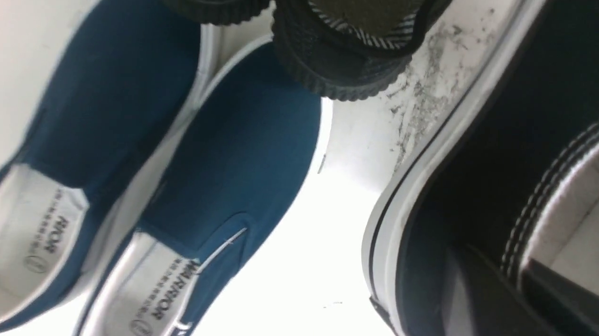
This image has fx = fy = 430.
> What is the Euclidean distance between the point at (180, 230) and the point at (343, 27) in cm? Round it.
15 cm
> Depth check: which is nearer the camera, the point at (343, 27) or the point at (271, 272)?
The point at (343, 27)
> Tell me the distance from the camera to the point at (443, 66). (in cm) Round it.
33 cm
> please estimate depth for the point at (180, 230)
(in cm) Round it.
25 cm
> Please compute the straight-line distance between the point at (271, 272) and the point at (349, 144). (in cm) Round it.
12 cm
